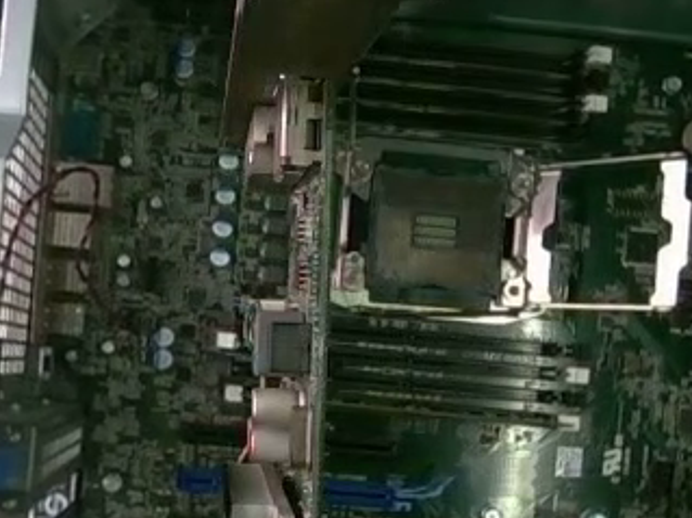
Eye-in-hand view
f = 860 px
measured depth of the spot at pixel (365,373):
36.9 cm
the spot at pixel (569,230) camera range:
39.2 cm
distance camera to the spot at pixel (508,68):
39.4 cm
the spot at pixel (599,87) distance from lens:
38.6 cm
sensor-to-spot at pixel (610,96) distance:
40.2 cm
lens-to-spot at pixel (476,74) distance:
39.2 cm
est. distance the spot at pixel (157,100) to the spot at pixel (569,230):
18.8 cm
